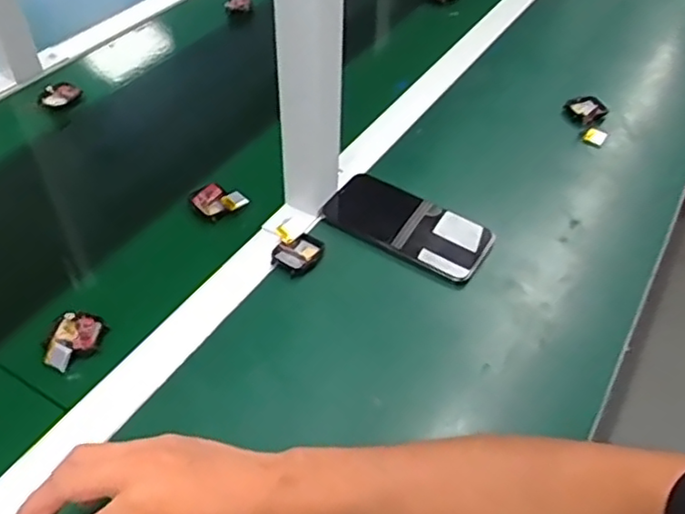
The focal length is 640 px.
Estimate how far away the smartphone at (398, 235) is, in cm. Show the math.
Opposite edges: (334, 194), (482, 262)
Physical size across the view ≈ 15.9 cm
Size in pixels = sqrt((482 - 334)^2 + (262 - 194)^2) = 163 px
Depth = focal length * physical size / size in pixels = 640 * 15.9 / 163 = 62.4 cm
